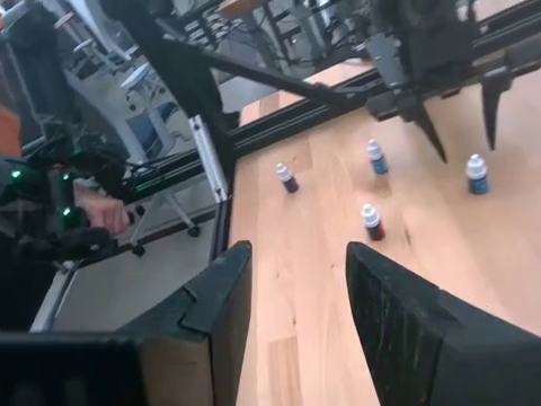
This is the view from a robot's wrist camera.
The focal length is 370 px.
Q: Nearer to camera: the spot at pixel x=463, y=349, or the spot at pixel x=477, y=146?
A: Looks like the spot at pixel x=463, y=349.
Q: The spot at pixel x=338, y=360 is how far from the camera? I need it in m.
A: Roughly 0.34 meters from the viewpoint.
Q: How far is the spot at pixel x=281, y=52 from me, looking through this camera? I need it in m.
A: The camera is 2.78 meters from the spot at pixel x=281, y=52.
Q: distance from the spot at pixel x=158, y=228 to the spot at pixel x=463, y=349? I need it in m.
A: Estimated: 2.33 meters.
